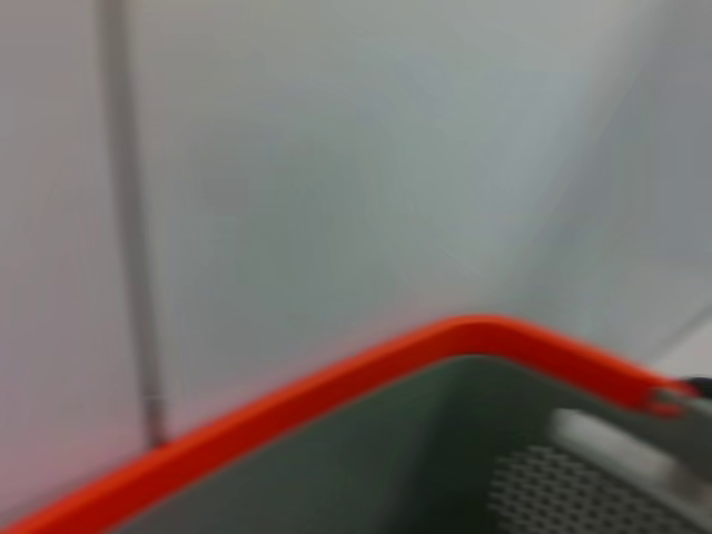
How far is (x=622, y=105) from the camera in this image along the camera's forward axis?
18.19 inches

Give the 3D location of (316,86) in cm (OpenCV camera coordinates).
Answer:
(-1.4, -8.1, 29.5)

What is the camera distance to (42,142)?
23.4 cm

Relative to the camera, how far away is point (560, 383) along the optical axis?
0.391 metres

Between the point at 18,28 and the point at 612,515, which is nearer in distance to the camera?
the point at 18,28

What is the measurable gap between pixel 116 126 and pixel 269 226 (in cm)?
8.4

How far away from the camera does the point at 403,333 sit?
0.403 metres

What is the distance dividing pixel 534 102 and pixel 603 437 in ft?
0.660

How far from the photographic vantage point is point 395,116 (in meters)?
0.332

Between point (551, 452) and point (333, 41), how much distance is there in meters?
0.272

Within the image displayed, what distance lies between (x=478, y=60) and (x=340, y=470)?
23.8 cm

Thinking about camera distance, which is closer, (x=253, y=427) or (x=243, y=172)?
(x=243, y=172)

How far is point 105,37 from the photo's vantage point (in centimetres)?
23.2

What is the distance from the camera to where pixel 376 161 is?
336mm

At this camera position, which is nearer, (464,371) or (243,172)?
(243,172)

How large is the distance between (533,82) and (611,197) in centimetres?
15.2

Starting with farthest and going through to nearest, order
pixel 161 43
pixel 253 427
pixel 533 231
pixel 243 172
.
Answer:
pixel 533 231, pixel 253 427, pixel 243 172, pixel 161 43

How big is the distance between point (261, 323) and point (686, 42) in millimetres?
374

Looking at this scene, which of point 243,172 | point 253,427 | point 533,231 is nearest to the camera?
point 243,172

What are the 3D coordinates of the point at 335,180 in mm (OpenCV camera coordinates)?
(-6, -44, 323)

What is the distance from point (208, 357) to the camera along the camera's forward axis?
0.316 metres

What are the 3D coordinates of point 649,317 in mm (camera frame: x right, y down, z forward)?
(282, 43, 643)

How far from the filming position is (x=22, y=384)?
264 millimetres
